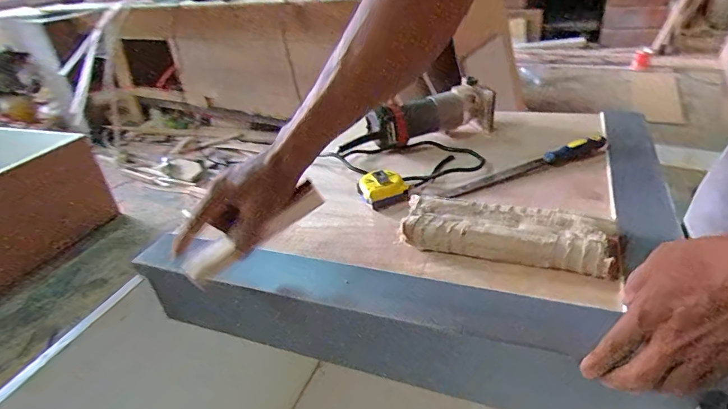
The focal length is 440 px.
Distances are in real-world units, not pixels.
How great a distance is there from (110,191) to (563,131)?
2145 millimetres

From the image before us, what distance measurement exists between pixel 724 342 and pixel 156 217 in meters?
2.111

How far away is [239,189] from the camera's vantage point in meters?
0.443

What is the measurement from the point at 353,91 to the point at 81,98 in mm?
2497

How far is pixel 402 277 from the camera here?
0.503 metres

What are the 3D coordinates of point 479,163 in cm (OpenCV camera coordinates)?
(18.8, -6.6, 70.9)

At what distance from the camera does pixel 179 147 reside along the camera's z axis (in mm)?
2604

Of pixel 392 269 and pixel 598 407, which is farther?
pixel 392 269

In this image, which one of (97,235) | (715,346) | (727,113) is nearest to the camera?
(715,346)

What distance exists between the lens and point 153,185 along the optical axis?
238.8cm

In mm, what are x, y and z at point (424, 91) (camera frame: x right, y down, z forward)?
(108, -204, 782)

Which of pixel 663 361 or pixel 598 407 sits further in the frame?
pixel 598 407

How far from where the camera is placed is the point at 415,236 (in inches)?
20.96

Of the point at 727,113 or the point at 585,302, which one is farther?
the point at 727,113

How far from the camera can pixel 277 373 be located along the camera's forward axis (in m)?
0.969

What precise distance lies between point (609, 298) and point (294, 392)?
0.784 metres

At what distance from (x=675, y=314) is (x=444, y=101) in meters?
0.557

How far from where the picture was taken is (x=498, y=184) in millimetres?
658

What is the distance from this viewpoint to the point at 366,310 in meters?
0.484

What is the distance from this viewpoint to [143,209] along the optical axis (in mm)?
2075

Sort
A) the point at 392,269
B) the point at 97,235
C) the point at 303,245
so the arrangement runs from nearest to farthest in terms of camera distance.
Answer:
the point at 392,269 → the point at 303,245 → the point at 97,235

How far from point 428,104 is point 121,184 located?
2.016 metres

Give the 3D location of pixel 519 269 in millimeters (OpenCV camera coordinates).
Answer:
(176, 74, 493)
